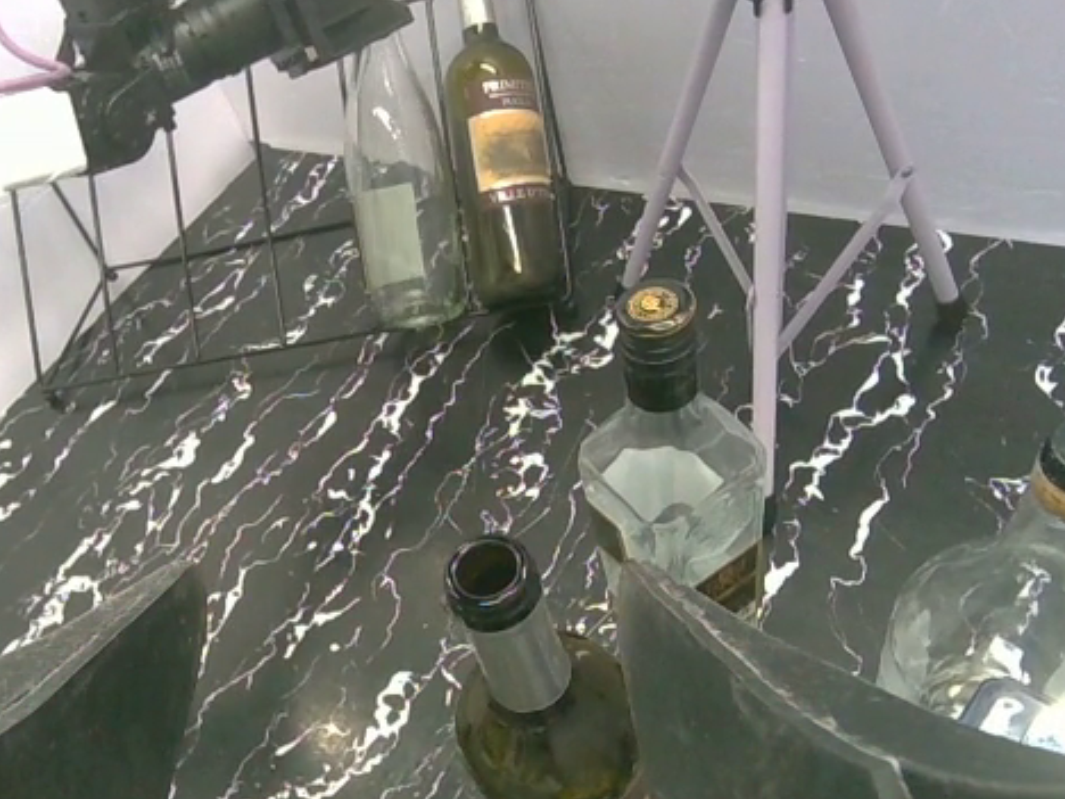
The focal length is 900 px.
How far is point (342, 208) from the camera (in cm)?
93.9
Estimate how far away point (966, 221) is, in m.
0.682
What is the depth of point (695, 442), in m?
0.368
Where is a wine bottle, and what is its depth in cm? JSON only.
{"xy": [499, 137], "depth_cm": 69.4}
